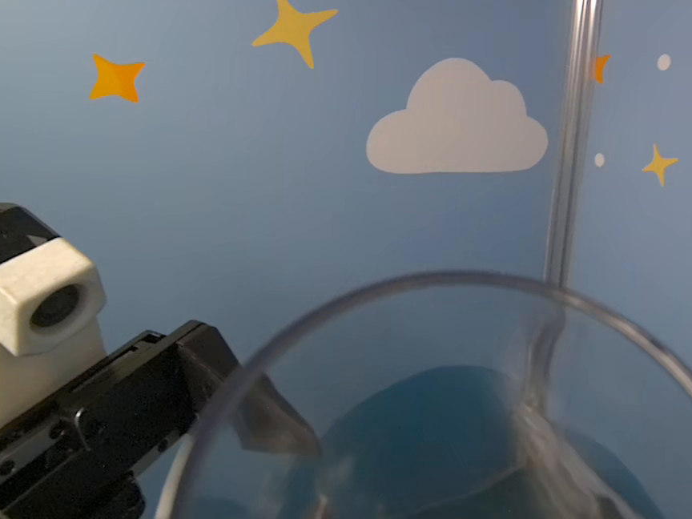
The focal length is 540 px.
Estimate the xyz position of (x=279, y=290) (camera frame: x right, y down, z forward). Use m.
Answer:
(-0.085, 0.036, 0.786)

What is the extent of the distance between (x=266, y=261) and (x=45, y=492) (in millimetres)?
511

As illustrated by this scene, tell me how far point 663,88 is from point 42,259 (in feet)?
2.398

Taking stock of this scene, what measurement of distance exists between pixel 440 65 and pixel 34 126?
1.633 ft

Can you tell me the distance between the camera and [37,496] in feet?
0.866

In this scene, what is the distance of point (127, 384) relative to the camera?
299 mm

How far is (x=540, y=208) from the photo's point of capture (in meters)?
0.871

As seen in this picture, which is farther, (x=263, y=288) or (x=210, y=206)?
(x=263, y=288)

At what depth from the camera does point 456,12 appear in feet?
2.417

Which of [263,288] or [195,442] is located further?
[263,288]

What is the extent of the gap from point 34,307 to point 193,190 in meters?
0.485

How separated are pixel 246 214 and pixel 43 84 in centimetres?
25.0

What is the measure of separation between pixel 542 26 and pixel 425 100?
22.2 cm

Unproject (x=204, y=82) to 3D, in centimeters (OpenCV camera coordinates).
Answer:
(-16.4, -20.3, 68.3)

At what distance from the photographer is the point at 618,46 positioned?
0.740m

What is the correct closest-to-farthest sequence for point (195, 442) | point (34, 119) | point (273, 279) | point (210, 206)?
1. point (195, 442)
2. point (34, 119)
3. point (210, 206)
4. point (273, 279)

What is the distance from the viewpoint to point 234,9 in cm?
66.7

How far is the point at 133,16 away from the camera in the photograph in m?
0.645

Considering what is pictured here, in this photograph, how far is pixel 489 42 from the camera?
76.3 cm

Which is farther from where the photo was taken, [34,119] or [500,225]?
[500,225]

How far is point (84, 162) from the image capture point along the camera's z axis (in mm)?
676

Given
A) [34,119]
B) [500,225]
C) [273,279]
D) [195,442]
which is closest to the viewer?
[195,442]

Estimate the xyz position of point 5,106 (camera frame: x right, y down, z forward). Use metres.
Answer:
(-0.353, -0.155, 0.642)
